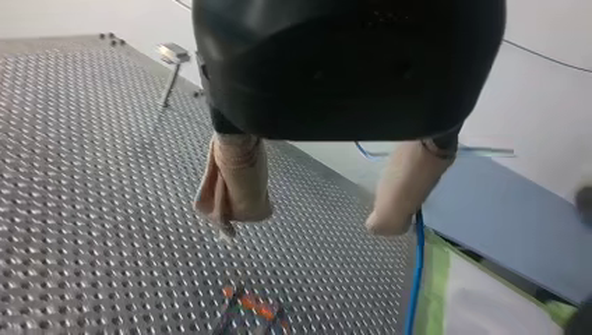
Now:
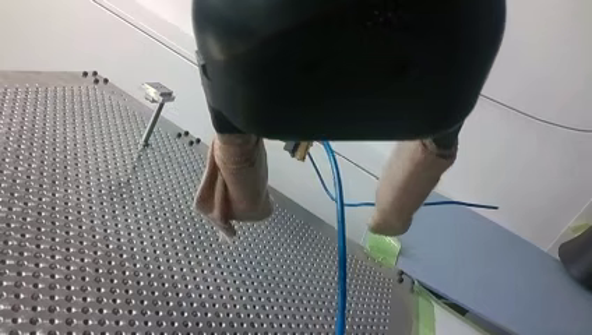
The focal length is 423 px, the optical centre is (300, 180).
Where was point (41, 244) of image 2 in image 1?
[76, 205]
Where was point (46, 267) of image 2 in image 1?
[84, 225]
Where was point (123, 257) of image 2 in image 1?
[152, 215]
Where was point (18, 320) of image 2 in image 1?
[63, 273]
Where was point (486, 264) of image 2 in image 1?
[503, 212]
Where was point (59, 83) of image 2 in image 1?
[78, 47]
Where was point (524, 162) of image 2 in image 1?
[545, 109]
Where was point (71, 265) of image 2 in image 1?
[106, 223]
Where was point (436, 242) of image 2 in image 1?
[453, 192]
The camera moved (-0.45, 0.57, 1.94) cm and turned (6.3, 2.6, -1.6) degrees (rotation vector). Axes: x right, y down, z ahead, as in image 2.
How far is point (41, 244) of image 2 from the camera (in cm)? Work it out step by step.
In image 1: (76, 205)
Lens distortion: small
Without the rotation = (76, 205) rotated by (-6.3, -2.6, 1.6) degrees = (47, 247)
Disparity in x = 47 - 41 = 6 px, too small to triangulate
Depth: about 44.5 cm
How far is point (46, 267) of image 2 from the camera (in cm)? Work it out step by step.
In image 1: (84, 225)
Lens distortion: small
Without the rotation = (84, 225) rotated by (-6.3, -2.6, 1.6) degrees = (53, 268)
Disparity in x = 53 - 46 = 7 px, too small to triangulate
Depth: about 42.4 cm
